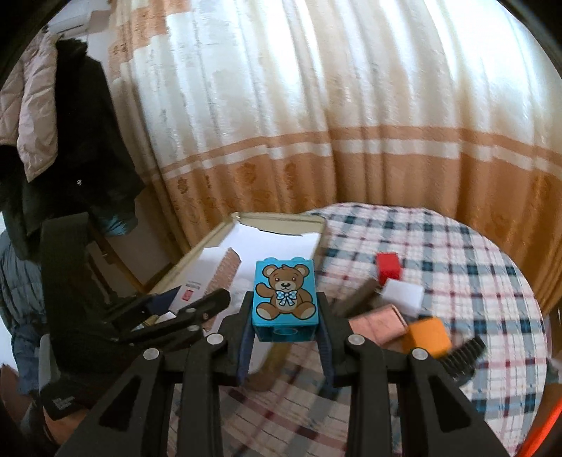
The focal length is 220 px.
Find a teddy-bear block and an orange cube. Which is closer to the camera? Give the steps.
Teddy-bear block: at (285, 302), depth: about 10.0 cm
Orange cube: at (428, 334), depth: about 15.8 cm
Comparison: 10.0 < 15.8
Closer to the camera: teddy-bear block
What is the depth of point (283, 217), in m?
0.408
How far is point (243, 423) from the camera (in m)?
0.151
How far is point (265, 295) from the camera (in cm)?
10.3
